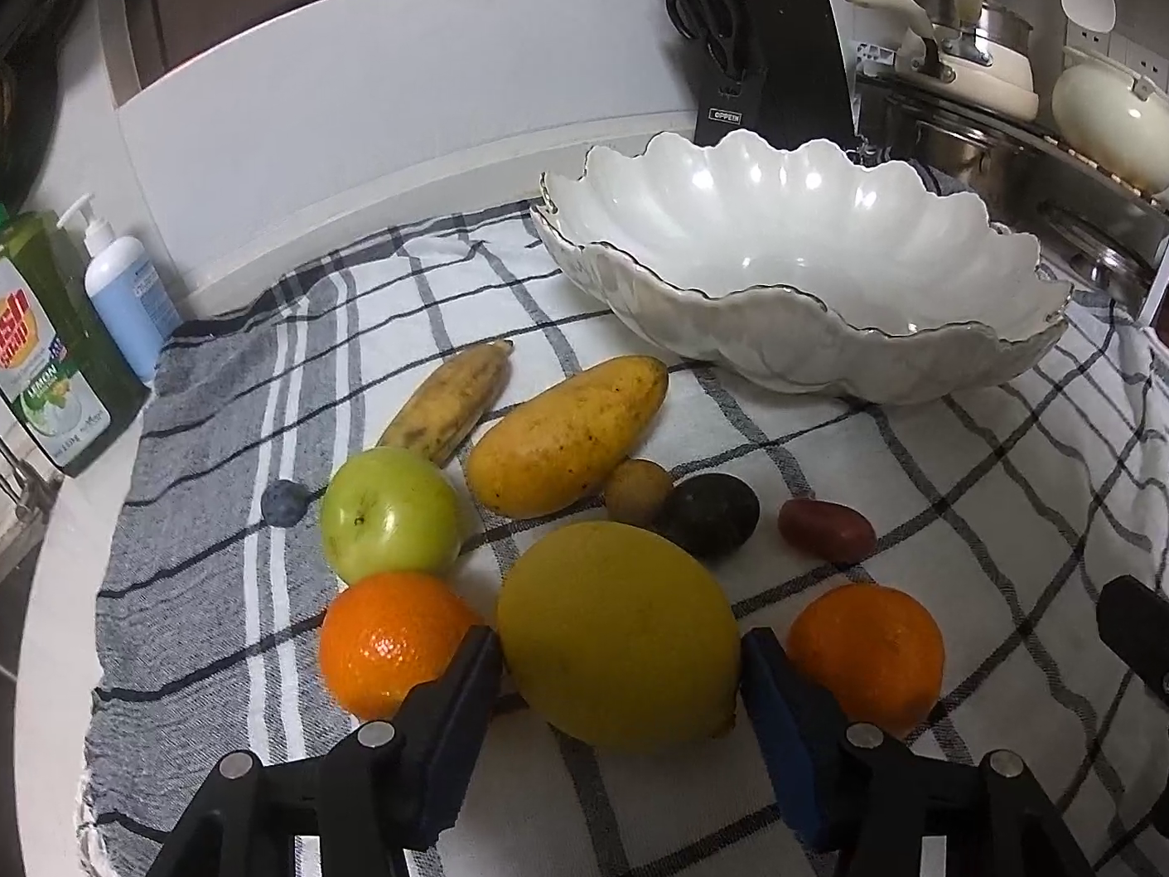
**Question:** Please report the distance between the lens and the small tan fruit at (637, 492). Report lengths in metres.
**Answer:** 0.166 metres

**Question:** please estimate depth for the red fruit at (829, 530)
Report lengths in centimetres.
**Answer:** 15.5 centimetres

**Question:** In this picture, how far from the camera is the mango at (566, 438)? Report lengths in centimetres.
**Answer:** 15.5 centimetres

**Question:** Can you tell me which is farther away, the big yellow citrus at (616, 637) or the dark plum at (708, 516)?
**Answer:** The dark plum

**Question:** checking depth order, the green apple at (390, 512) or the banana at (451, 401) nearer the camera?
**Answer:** The green apple

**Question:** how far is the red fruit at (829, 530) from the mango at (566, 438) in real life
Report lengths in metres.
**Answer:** 0.089 metres

